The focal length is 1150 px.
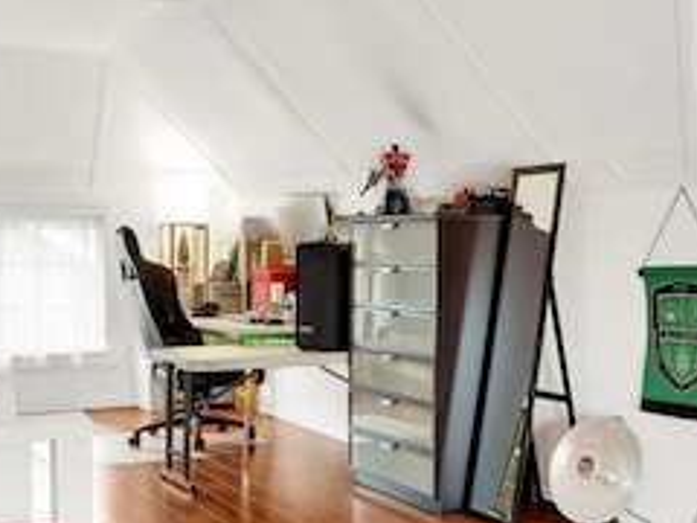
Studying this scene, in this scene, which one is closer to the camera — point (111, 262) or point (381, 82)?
point (381, 82)

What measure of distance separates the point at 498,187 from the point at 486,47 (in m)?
1.06

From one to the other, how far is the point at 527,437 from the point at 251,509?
1.51 metres

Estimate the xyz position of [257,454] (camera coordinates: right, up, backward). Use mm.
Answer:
(-591, -1267, -7500)

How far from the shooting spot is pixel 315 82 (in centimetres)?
679

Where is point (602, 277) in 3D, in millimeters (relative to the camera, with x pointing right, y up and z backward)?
(1228, -78, -5460)

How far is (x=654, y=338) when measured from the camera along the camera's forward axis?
5.11m

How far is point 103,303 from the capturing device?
938 cm

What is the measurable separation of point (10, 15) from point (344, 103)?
214 centimetres

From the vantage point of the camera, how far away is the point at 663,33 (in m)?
4.28

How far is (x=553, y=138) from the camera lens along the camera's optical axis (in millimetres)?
5416

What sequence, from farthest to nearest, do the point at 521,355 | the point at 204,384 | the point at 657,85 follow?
the point at 204,384, the point at 521,355, the point at 657,85

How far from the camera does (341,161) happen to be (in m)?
7.41

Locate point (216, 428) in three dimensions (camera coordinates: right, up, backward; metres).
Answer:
(-0.97, -1.24, -8.49)

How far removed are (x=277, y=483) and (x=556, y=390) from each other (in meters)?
1.78

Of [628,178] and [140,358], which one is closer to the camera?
[628,178]

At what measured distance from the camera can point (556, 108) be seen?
17.1 ft

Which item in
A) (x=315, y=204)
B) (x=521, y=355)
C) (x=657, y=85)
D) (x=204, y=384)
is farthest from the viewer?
(x=315, y=204)

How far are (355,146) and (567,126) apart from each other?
82.8 inches

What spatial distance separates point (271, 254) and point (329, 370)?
1.32 meters

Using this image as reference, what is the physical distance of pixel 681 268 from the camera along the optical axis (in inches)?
193

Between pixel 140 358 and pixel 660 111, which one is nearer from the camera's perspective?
pixel 660 111

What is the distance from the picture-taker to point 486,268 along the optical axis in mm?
5613
